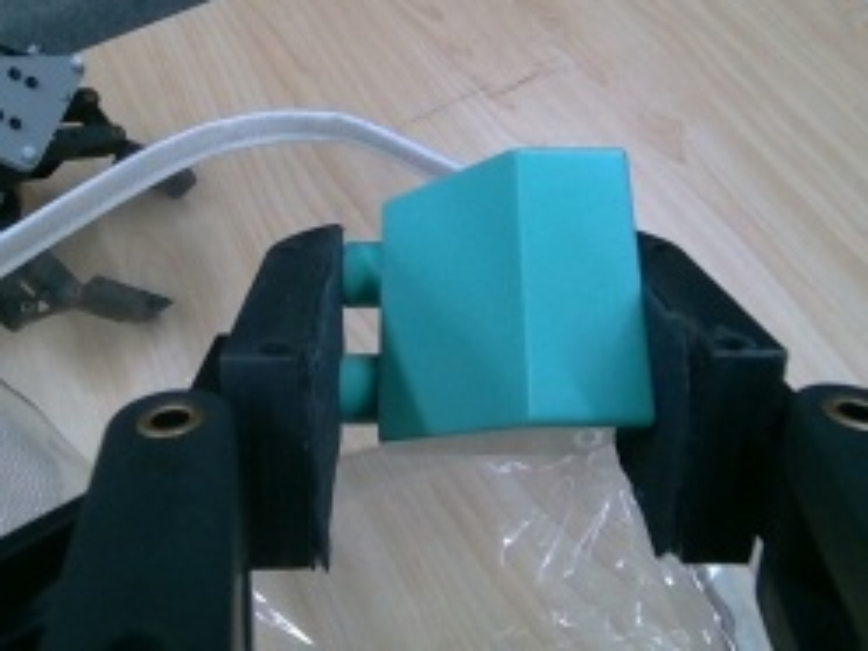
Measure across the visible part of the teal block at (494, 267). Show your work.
True size ≈ 3.1 cm
Edges: (489, 162), (504, 428)
Size in the image = √((504 - 489)² + (428 - 162)²) = 266 px
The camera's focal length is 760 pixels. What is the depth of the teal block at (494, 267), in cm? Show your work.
Distance = focal length × true size / size in the image = 760 × 3.1 / 266 = 8.9 cm
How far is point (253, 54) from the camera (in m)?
0.470
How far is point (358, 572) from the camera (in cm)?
32.2
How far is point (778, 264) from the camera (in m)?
0.389
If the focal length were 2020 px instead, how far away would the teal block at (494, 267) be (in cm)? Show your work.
Distance = focal length × true size / size in the image = 2020 × 3.1 / 266 = 23.5 cm
